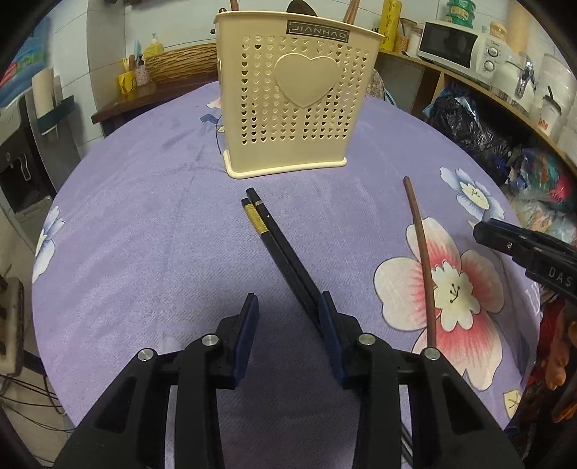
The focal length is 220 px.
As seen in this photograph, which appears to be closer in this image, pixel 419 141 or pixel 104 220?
pixel 104 220

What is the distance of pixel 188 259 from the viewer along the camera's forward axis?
14.3cm

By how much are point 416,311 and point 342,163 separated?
0.560 feet

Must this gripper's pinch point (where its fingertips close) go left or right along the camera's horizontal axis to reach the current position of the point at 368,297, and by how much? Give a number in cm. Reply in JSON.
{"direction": "right", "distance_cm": 5.3}

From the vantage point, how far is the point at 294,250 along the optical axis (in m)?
0.156

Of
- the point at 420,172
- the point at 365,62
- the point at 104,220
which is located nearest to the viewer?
the point at 365,62

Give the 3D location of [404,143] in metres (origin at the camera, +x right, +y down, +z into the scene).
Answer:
(0.193, -0.164, 0.307)

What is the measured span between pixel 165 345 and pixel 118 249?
92 millimetres

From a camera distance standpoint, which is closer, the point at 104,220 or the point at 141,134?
the point at 104,220

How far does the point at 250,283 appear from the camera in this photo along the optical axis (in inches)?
5.43

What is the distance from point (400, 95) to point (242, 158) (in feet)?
4.122

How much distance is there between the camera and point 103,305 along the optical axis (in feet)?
0.364

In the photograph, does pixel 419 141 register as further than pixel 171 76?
No

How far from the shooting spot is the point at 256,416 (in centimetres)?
8.8

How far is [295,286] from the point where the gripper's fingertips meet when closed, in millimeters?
9

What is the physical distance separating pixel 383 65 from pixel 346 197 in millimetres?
1393

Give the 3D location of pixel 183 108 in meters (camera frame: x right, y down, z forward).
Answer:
(-0.201, -0.254, 0.331)

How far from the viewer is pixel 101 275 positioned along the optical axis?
0.407 ft

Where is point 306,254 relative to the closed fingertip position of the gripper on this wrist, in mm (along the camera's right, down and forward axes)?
(12, -26, 25)

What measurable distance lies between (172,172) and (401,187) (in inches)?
9.91

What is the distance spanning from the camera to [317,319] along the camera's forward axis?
0.404 ft

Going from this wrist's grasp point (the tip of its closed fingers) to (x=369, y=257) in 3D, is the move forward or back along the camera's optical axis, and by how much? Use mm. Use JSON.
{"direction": "forward", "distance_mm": 28}

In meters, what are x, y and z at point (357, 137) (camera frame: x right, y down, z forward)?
(0.099, -0.152, 0.288)

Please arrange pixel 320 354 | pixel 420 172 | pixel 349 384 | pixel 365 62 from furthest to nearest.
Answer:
pixel 420 172
pixel 365 62
pixel 320 354
pixel 349 384

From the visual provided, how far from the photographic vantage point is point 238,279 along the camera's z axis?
0.139 meters

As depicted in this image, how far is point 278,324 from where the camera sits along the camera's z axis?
12.3 centimetres

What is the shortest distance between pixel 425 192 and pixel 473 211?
8.7cm
